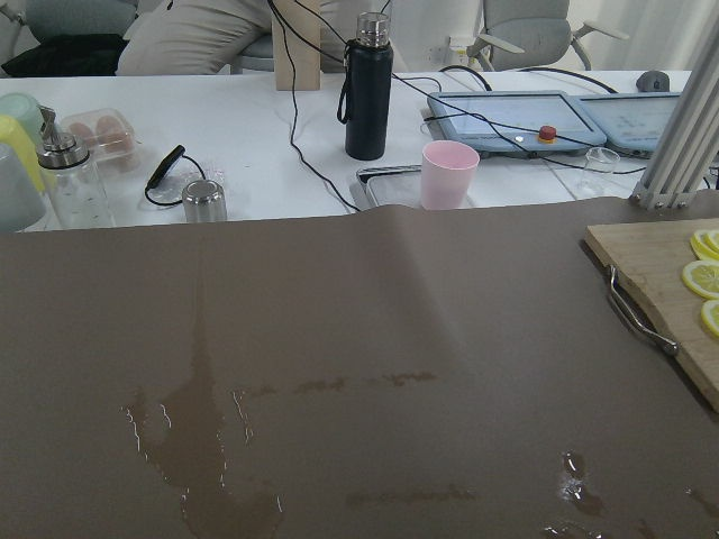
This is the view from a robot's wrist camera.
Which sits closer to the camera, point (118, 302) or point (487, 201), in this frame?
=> point (118, 302)
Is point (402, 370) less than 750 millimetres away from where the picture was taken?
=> yes
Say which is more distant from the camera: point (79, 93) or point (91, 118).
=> point (79, 93)
